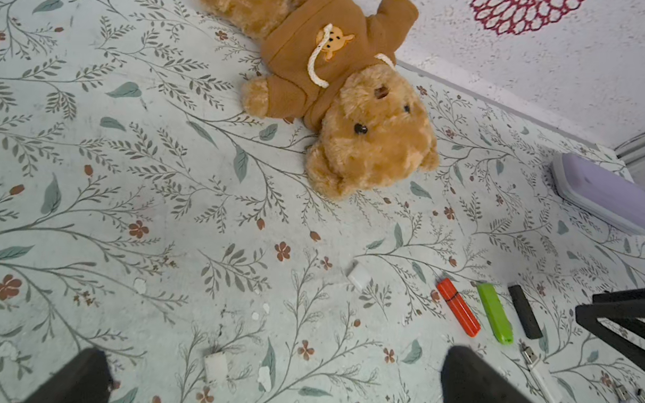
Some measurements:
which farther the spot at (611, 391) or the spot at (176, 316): the spot at (611, 391)
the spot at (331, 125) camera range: 366 millimeters
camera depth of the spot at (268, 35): 388 millimeters
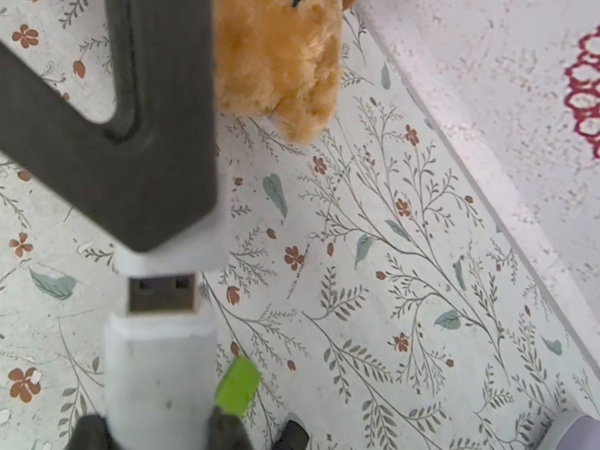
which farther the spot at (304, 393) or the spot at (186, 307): the spot at (304, 393)
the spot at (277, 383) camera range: 349 millimeters
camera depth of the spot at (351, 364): 395 millimeters
